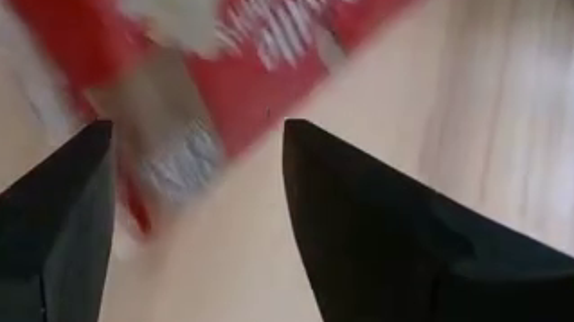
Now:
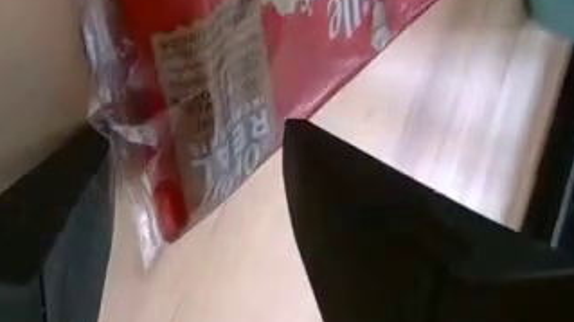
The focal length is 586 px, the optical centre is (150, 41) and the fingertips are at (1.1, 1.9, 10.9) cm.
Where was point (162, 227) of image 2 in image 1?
[135, 233]
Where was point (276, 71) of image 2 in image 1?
[210, 100]
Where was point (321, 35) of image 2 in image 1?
[254, 64]
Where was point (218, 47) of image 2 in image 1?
[145, 91]
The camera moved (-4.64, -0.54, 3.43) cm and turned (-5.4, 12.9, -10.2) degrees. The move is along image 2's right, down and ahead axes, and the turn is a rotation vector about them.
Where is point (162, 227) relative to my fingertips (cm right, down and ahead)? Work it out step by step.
Match in image 1: (135, 233)
Lens distortion: small
With the camera's turn undone = (135, 233) rotated by (5.4, -12.9, 10.2) degrees = (-27, 162)
Shift in x = -27 − 162 = -189 px
Pixels from centre = -27 − 150 = -177 px
Depth = (focal length × move right − pixels from centre × move ahead) / shift = (586 × (-4.64) − (-177) × 3.43) / (-189) = (-2719.04 − (-607.11)) / (-189) = -2111.93 / (-189) = 11.2 cm
Right of the camera = (x − centre x) × depth / focal length = (162 − 150) × 11.2 / 586 = 0.2 cm
Down from the camera = (y − centre y) × depth / focal length = (227 − 41) × 11.2 / 586 = 3.6 cm
Offset = (right, down, depth) − fingertips = (0.2, 3.6, 11.2) − (1.1, 1.9, 10.9) = (-0.9, 1.7, 0.3) cm
Is that point where the fingertips would close? maybe
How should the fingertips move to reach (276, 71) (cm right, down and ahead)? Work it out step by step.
Match in image 1: (210, 100)
Lens distortion: small
With the camera's turn undone = (210, 100) rotated by (5.4, -12.9, 10.2) degrees = (72, 43)
Shift in x = 72 − 276 = -204 px
Pixels from centre = 72 − 150 = -78 px
Depth = (focal length × move right − pixels from centre × move ahead) / shift = (586 × (-4.64) − (-78) × 3.43) / (-204) = (-2719.04 − (-267.54)) / (-204) = -2451.5 / (-204) = 12.0 cm
Right of the camera = (x − centre x) × depth / focal length = (276 − 150) × 12.0 / 586 = 2.6 cm
Down from the camera = (y − centre y) × depth / focal length = (71 − 41) × 12.0 / 586 = 0.6 cm
Offset = (right, down, depth) − fingertips = (2.6, 0.6, 12.0) − (1.1, 1.9, 10.9) = (1.5, -1.3, 1.1) cm
Is that point where the fingertips would close? maybe
